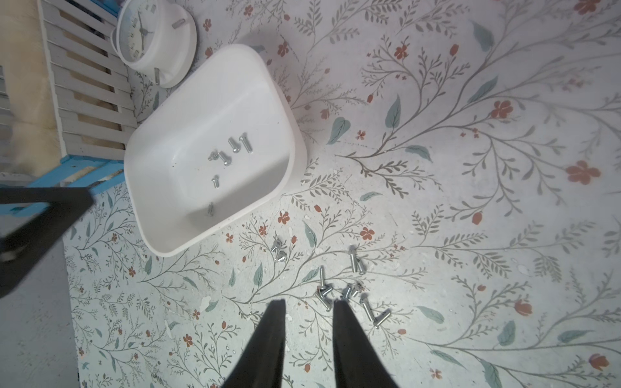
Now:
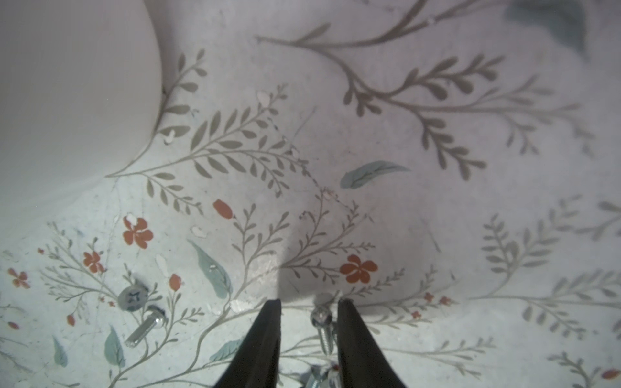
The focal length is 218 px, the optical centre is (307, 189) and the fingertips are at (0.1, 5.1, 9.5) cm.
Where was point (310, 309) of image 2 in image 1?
[347, 252]
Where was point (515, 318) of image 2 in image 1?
[432, 257]
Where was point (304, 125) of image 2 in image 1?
[347, 179]
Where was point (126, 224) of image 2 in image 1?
[280, 214]
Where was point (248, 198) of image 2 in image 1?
[327, 204]
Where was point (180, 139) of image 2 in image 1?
[306, 183]
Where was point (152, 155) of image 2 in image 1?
[296, 188]
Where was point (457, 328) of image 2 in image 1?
[409, 262]
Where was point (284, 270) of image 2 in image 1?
[338, 233]
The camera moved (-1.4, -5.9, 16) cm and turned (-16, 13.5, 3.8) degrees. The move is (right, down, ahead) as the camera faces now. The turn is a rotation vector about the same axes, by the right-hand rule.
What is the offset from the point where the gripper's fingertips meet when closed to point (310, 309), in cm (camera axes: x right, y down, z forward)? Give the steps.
Match in image 1: (347, 252)
Lens distortion: small
Corrected for the turn = (347, 252) rotated by (16, -13.5, -3.8) degrees = (296, 188)
Disparity in y = 188 - 309 = -121 px
Pixels from centre = 188 - 189 = -1 px
Depth = (focal length · move down - pixels from centre · move ahead) / disparity = (218 · (-5.9) - (-1) · 16) / (-121) = (-1286.2 - (-16)) / (-121) = -1270.2 / (-121) = 10.5 cm
Right of the camera ≈ 0.1 cm
Down from the camera ≈ 5.4 cm
Offset = (right, down, depth) - fingertips = (0.1, 5.4, 10.5) - (0.1, 5.1, 9.5) = (0.0, 0.3, 1.0) cm
Would the fingertips close on that exact spot? maybe
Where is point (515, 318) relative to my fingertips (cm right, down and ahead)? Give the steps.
Match in image 1: (432, 257)
Lens distortion: small
Corrected for the turn = (432, 257) rotated by (16, -13.5, -3.8) degrees = (369, 185)
Disparity in x = 369 - 515 = -146 px
Pixels from centre = 369 - 307 = 62 px
Depth = (focal length · move right - pixels from centre · move ahead) / disparity = (218 · (-1.4) - 62 · 16) / (-146) = (-305.2 - 992) / (-146) = -1297.2 / (-146) = 8.9 cm
Right of the camera ≈ 8.5 cm
Down from the camera ≈ 4.9 cm
Offset = (right, down, depth) - fingertips = (8.5, 4.9, 8.9) - (0.1, 5.1, 9.5) = (8.4, -0.2, -0.6) cm
Would the fingertips close on that exact spot? no
